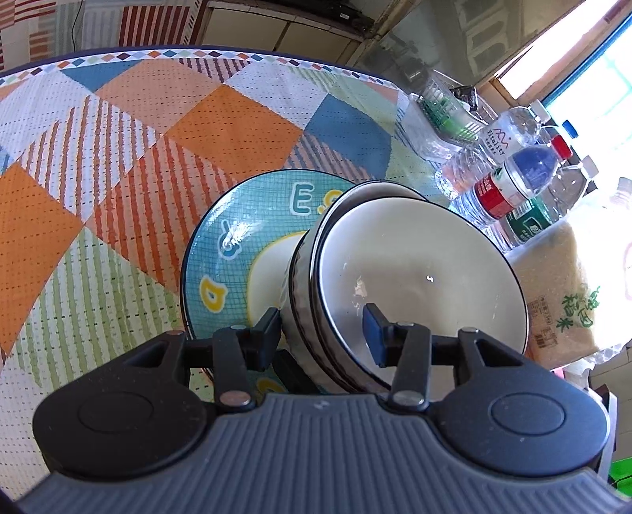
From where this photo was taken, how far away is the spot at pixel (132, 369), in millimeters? 63 millimeters
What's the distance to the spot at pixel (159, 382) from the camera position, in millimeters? 60 millimeters
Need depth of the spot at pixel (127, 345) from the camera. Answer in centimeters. 16 centimeters
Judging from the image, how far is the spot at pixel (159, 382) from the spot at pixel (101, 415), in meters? 0.02 meters
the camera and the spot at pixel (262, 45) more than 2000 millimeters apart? no
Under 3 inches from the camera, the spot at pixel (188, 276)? no
